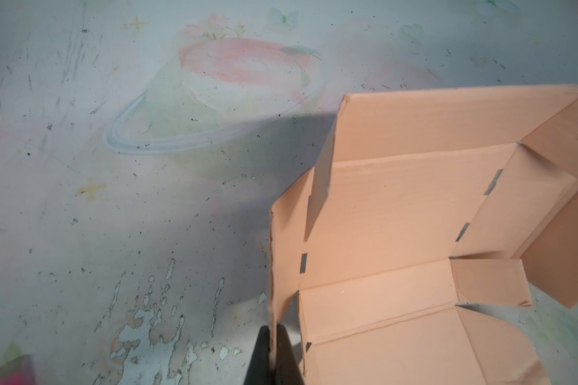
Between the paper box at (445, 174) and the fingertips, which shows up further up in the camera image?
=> the paper box at (445, 174)
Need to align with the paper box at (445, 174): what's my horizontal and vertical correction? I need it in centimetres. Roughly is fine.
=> right 11 and up 4
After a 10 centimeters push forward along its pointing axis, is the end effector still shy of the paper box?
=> nope
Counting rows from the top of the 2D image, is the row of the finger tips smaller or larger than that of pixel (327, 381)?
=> smaller
